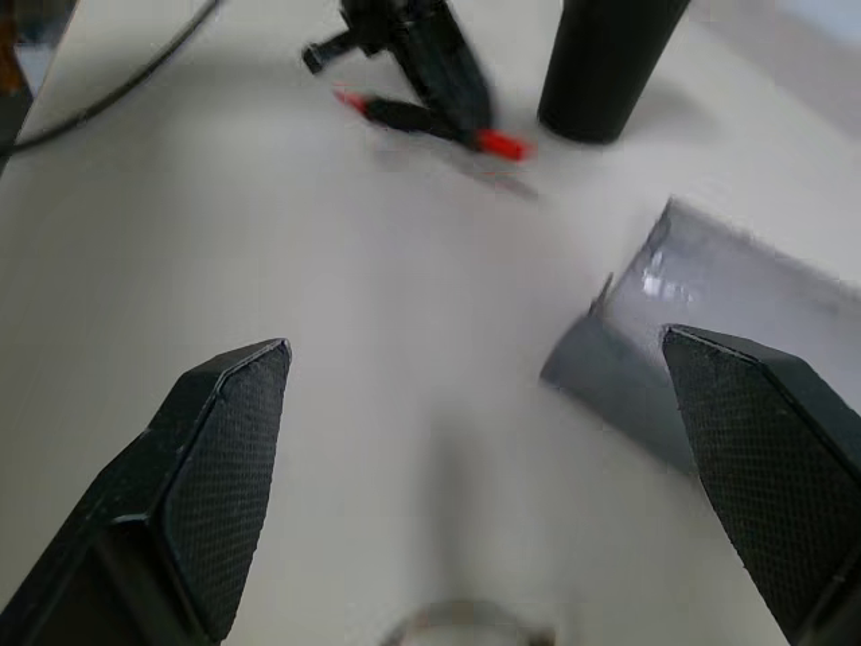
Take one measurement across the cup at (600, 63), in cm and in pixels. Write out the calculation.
Physical size ≈ 6.2 cm
Endpoints: (551, 51), (649, 75)
Size in the image = √((649 − 551)² + (75 − 51)²) = 101 px
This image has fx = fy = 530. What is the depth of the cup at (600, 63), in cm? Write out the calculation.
Distance from the camera = focal length × physical size / size in the image = 530 × 6.2 / 101 = 32.5 cm
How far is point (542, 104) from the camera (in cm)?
34.5
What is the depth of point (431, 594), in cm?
15.9
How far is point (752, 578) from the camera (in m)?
0.074
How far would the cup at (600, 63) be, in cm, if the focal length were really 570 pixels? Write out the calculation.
Distance from the camera = focal length × physical size / size in the image = 570 × 6.2 / 101 = 35.0 cm
